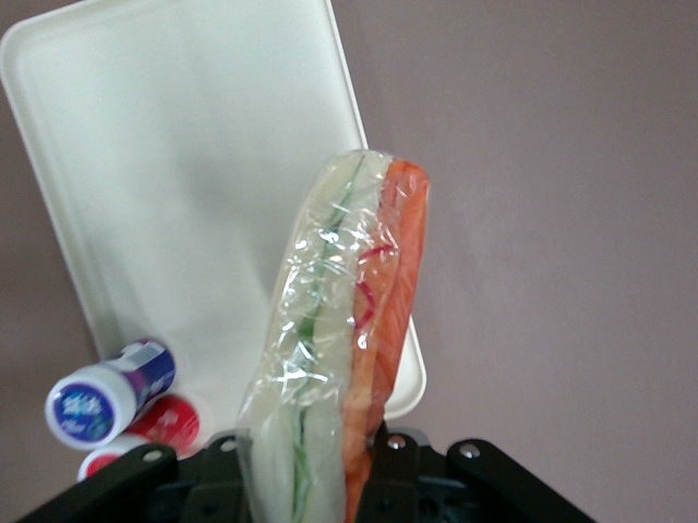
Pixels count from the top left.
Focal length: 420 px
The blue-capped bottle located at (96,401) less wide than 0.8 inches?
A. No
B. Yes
A
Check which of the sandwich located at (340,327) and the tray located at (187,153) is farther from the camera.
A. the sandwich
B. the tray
B
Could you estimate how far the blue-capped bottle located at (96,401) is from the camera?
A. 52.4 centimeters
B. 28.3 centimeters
B
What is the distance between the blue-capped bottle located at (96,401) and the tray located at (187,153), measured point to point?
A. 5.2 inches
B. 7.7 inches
B
